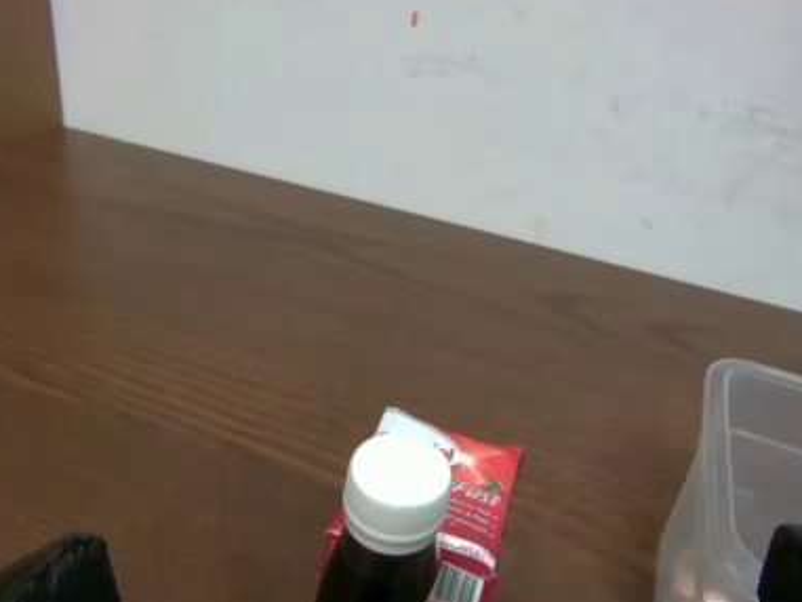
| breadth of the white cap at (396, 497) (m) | 0.028 |
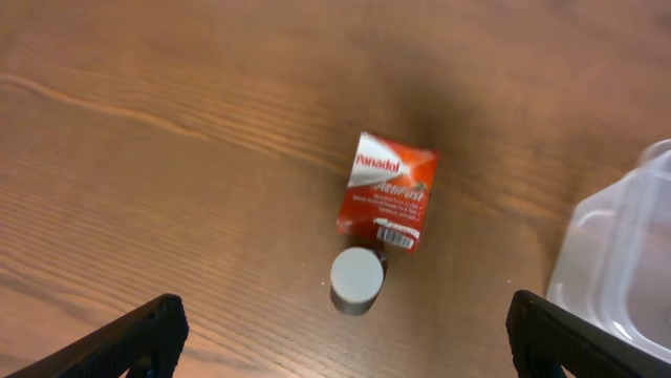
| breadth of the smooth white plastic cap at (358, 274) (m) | 0.029 |
